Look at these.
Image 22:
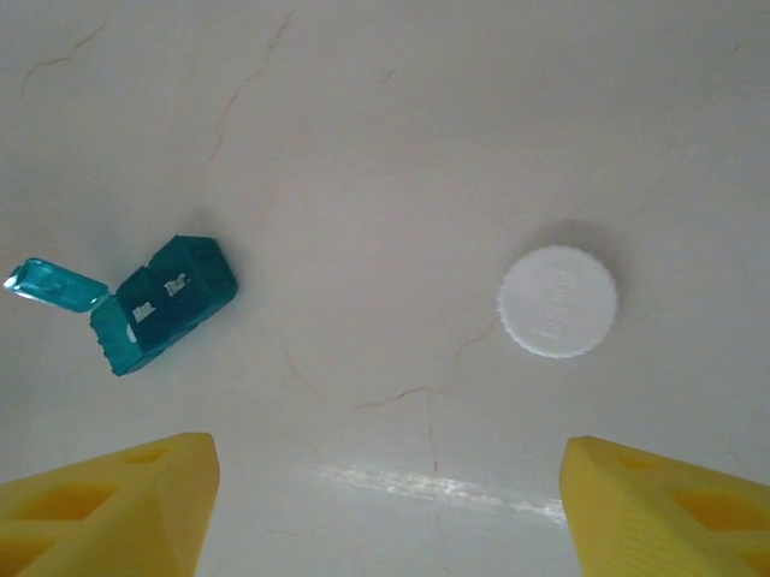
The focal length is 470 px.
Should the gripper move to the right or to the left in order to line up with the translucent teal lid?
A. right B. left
B. left

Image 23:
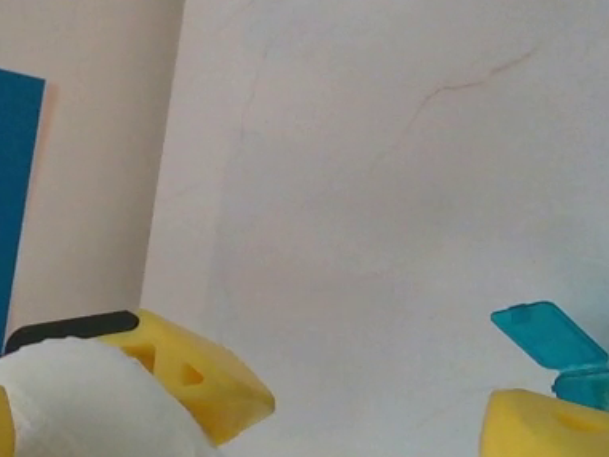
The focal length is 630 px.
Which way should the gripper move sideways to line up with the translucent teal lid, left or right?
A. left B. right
B. right

